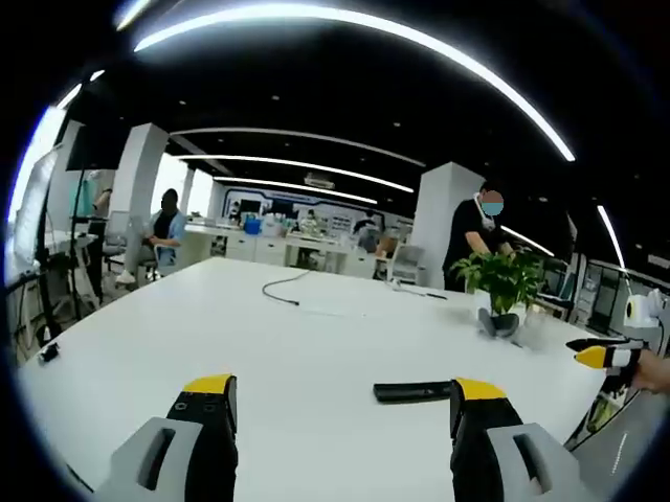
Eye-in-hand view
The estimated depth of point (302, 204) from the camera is 4550 mm.
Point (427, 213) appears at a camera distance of 3377 mm.
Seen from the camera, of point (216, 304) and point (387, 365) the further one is point (216, 304).
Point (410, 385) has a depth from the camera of 320 mm.
